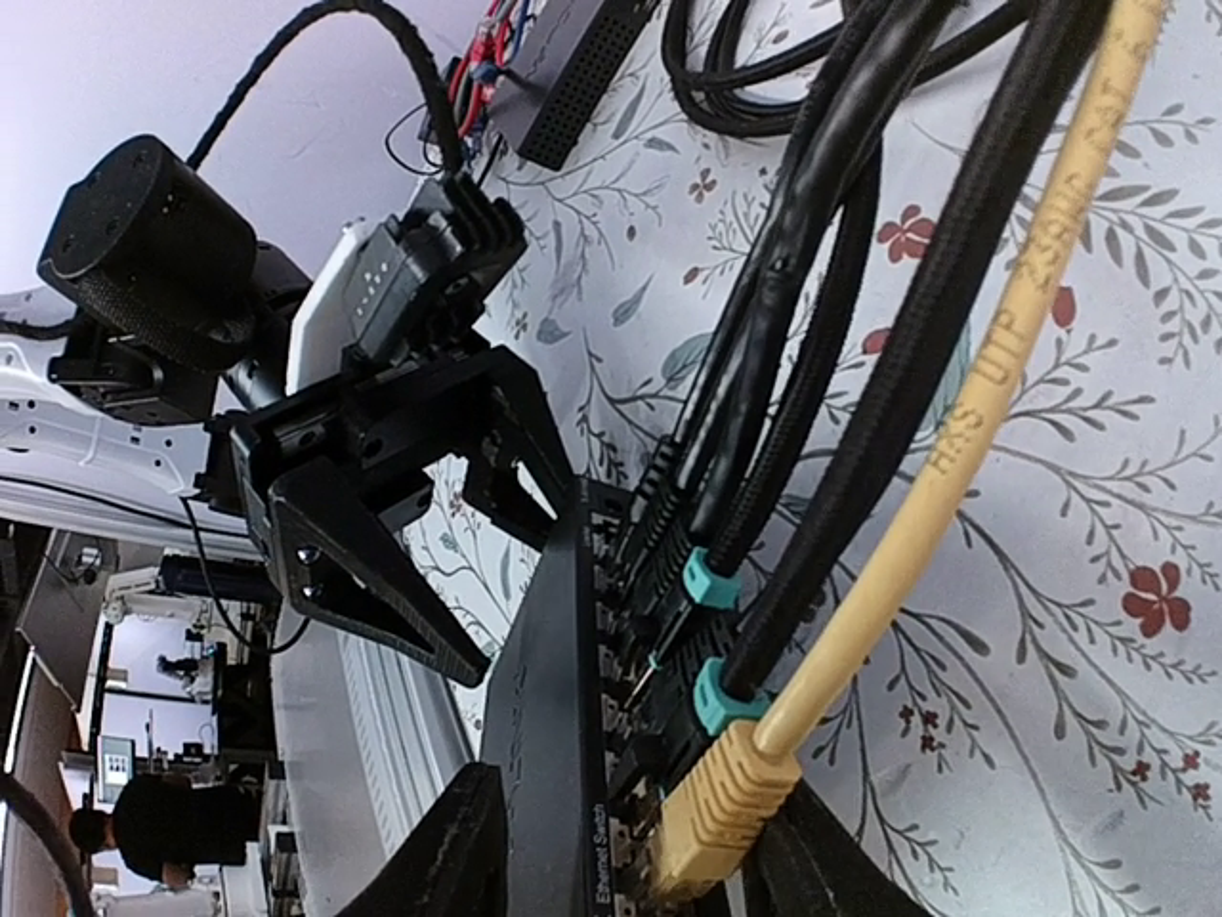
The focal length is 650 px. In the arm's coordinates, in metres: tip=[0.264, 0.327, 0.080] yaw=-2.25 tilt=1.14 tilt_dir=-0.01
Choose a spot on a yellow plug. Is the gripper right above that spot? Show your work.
Yellow plug: at (722, 803)
Spot straight below the gripper: (623, 788)
Error right in the picture ≈ 0.026 m
Error up in the picture ≈ 0.001 m
Picture right, in the arm's axes = (cos(yaw), sin(yaw)) = (cos(-2.25), sin(-2.25)) = (-0.628, -0.778)
Picture up, in the arm's axes = (-sin(yaw), cos(yaw)) = (0.778, -0.628)
Move = error right * picture right + error up * picture up = 0.026 * (-0.628, -0.778) + 0.001 * (0.778, -0.628) = (-0.016, -0.021) m
New position = tip + move = (0.264, 0.327) + (-0.016, -0.021) = (0.248, 0.306) m
Distance to move = sqrt((-0.016)^2 + (-0.021)^2) = 0.026 m
Lined up (within 0.02 m)? 0.026 >= 0.02, so no
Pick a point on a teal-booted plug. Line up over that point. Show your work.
Teal-booted plug: at (711, 591)
Spot straight below the gripper: (623, 788)
Error right in the picture ≈ 0.010 m
Error up in the picture ≈ 0.030 m
Picture right, in the arm's axes = (cos(yaw), sin(yaw)) = (cos(-2.25), sin(-2.25)) = (-0.628, -0.778)
Picture up, in the arm's axes = (-sin(yaw), cos(yaw)) = (0.778, -0.628)
Move = error right * picture right + error up * picture up = 0.010 * (-0.628, -0.778) + 0.030 * (0.778, -0.628) = (0.017, -0.027) m
New position = tip + move = (0.264, 0.327) + (0.017, -0.027) = (0.281, 0.300) m
Distance to move = sqrt(0.017^2 + (-0.027)^2) = 0.032 m
Lined up to begin with (within 0.02 m)? 0.032 >= 0.02, so no
